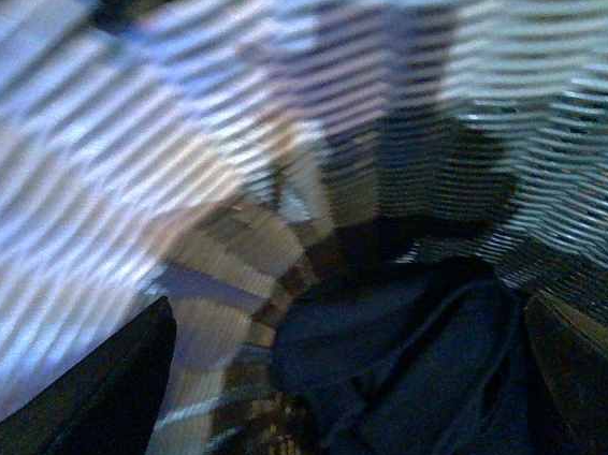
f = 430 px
(1) Which side edge of the image, left or right, would the clothes located at (423, 363) reach first if pushed sideways along the shortest route out? Return JSON.
Solution: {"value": "right"}
(2) Assuming x increases rightward, does the woven basket located at (121, 137) have a larger x-coordinate than the image's centre pixel? Return JSON.
Solution: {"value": "no"}
